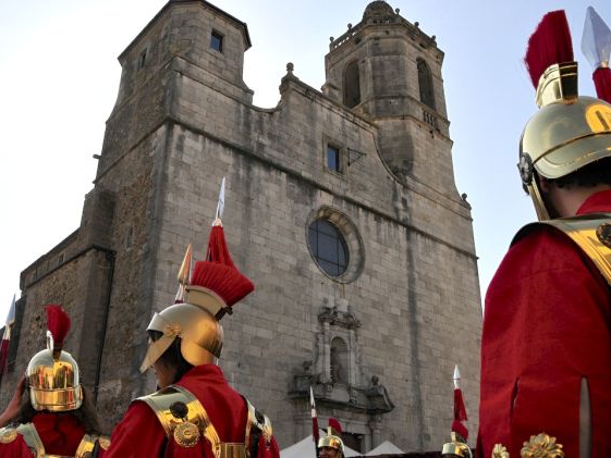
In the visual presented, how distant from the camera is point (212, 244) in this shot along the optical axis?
4.09 meters

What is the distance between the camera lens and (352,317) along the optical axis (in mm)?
15102

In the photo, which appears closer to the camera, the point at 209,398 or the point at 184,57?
the point at 209,398

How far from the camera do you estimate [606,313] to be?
138 centimetres

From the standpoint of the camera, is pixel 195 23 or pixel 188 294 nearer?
pixel 188 294

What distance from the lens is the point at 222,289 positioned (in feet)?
11.1

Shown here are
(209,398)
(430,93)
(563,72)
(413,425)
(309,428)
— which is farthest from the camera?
(430,93)

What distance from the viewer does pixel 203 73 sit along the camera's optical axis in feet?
48.7

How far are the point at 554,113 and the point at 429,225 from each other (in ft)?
57.5

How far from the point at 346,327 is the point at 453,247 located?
6116 mm

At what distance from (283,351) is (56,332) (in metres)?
9.38

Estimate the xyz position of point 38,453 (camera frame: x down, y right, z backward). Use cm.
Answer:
(150, -179, -381)

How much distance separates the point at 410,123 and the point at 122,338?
1244 cm

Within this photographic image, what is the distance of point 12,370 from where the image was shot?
16.4 meters

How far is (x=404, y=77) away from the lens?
20.7 metres

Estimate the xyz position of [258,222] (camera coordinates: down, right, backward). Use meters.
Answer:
(-0.16, -1.16, -14.25)

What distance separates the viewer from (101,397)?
472 inches

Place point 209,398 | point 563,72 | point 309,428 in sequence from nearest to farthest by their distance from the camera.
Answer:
point 563,72, point 209,398, point 309,428

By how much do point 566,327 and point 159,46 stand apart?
16.2 m

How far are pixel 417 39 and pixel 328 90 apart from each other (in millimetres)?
4692

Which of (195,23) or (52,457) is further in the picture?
(195,23)

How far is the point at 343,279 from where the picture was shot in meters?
15.8

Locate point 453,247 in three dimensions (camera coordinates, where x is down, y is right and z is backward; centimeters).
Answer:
(61, 490, -1935)
